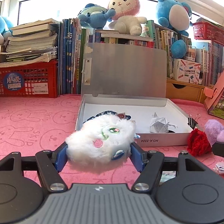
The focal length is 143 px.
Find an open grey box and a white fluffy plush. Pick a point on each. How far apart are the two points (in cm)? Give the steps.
Open grey box: pixel (159, 142), depth: about 27.0 cm
White fluffy plush: pixel (101, 142), depth: about 12.9 cm
Difference in the image plane: about 12.6 cm
Depth difference = 27.0 - 12.9 = 14.1 cm
Total distance = sqrt(difference in the image plane^2 + depth difference^2) = sqrt(12.6^2 + 14.1^2) = 18.9 cm
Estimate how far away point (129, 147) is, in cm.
13.1
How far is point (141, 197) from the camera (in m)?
0.05
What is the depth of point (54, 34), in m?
0.45
